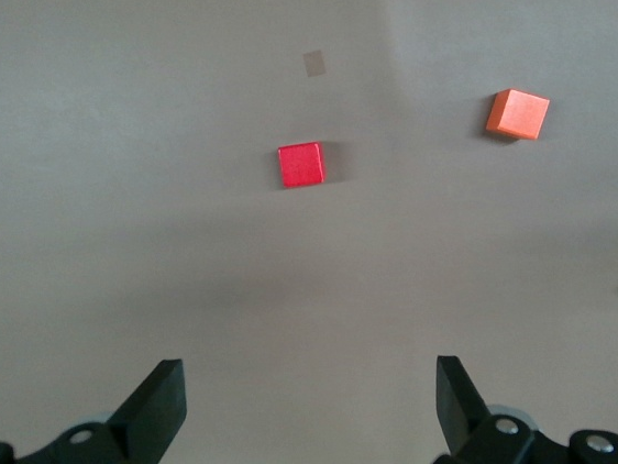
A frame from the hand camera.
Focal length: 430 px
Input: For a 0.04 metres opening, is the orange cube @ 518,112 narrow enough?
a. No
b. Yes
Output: a. No
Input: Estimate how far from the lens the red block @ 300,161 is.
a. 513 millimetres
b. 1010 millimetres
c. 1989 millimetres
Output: a. 513 millimetres
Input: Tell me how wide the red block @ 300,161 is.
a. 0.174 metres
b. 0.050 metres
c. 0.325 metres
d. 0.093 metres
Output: b. 0.050 metres
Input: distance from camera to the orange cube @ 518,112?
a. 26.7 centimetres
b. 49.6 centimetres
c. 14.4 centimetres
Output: b. 49.6 centimetres
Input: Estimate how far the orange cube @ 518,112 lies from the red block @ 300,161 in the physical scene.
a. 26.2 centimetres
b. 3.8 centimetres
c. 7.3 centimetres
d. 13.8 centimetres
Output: a. 26.2 centimetres
